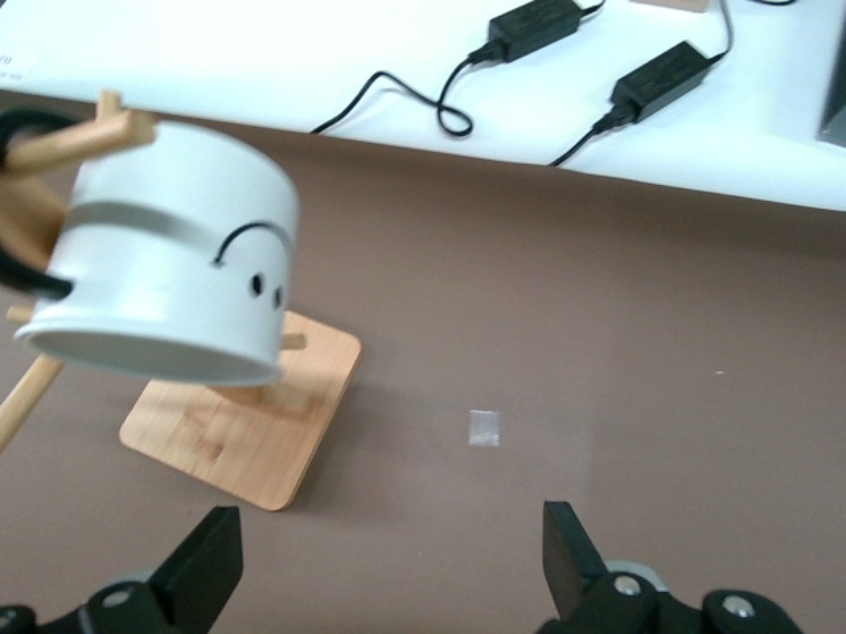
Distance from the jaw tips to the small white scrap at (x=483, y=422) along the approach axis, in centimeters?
Roughly 27.4 cm ahead of the tips.
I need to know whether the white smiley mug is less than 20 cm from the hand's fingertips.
Yes
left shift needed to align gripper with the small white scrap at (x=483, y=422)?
No
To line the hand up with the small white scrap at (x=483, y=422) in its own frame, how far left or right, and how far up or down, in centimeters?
Move the gripper 5.8 cm right and 4.7 cm down.
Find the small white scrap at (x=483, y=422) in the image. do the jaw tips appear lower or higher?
The jaw tips are lower in the image.
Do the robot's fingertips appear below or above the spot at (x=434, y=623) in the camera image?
The robot's fingertips appear above the spot at (x=434, y=623) in the camera image.
